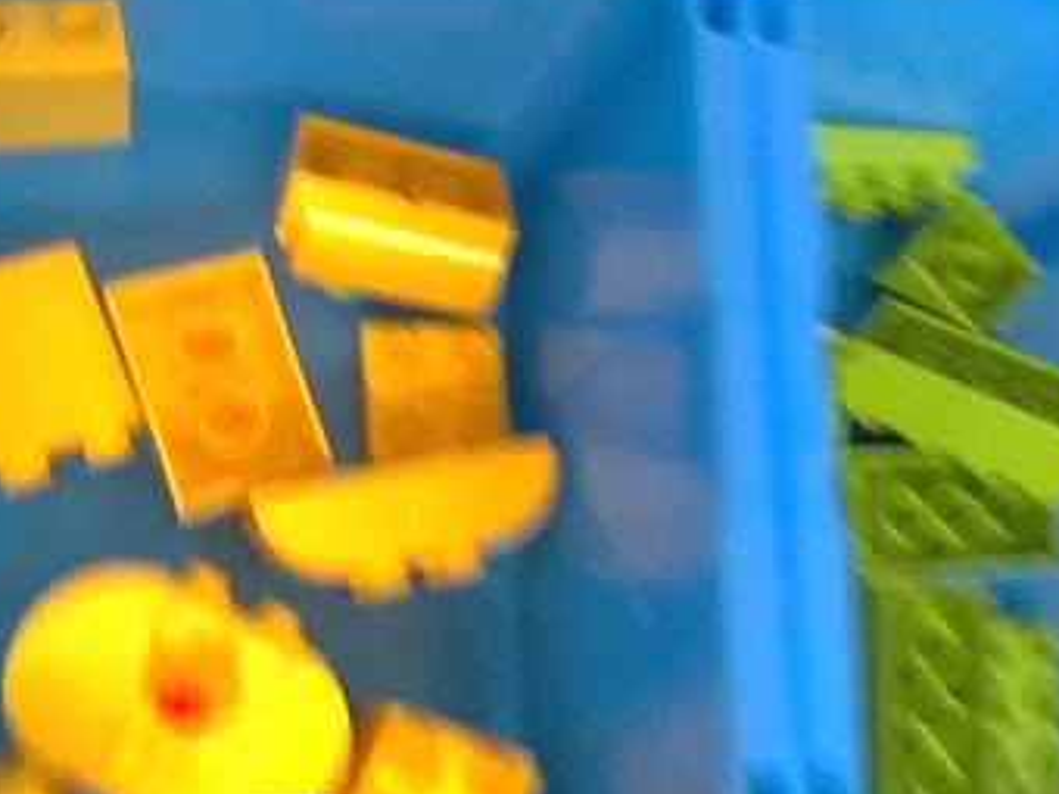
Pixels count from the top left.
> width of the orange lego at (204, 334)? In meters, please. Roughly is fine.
0.03 meters
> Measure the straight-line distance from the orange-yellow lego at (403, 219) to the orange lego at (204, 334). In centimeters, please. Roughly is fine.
5 centimeters
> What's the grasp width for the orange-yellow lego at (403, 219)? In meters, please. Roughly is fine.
0.05 meters
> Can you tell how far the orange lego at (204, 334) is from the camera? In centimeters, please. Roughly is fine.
25 centimeters
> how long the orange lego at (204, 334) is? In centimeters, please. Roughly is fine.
5 centimeters
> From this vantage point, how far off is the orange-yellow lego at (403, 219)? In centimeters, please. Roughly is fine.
26 centimeters
